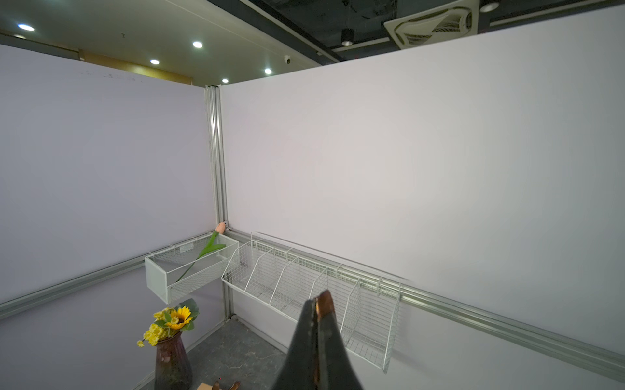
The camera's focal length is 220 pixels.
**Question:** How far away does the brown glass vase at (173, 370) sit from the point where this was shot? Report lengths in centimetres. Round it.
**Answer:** 67

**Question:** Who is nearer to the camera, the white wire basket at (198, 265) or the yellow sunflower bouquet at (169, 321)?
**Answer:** yellow sunflower bouquet

